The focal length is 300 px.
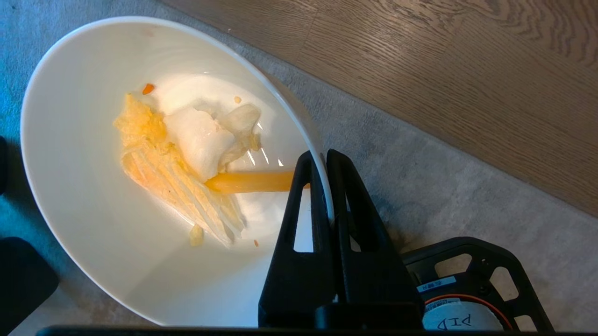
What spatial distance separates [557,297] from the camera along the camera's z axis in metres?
0.78

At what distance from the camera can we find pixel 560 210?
0.73 metres

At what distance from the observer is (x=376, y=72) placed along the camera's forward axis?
2.352 ft

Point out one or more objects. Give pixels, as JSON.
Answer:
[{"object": "dish", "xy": [93, 186]}]

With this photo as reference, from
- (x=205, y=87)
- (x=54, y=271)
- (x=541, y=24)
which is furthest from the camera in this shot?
(x=54, y=271)

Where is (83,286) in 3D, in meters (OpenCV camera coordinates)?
(-0.774, 0.416, 1.059)

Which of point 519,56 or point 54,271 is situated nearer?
point 519,56

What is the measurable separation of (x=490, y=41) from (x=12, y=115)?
134.5cm

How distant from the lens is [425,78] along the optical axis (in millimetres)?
702

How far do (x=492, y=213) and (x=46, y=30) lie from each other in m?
1.30

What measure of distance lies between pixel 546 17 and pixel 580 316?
2.464 feet

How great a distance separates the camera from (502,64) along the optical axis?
66.7cm

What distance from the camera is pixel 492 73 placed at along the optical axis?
675 mm

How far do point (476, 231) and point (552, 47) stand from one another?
452 mm

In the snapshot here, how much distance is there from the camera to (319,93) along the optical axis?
744 millimetres

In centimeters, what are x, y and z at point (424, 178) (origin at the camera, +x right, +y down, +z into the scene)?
(31.4, 2.2, 76.3)

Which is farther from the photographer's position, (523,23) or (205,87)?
(523,23)

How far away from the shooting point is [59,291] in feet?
3.58
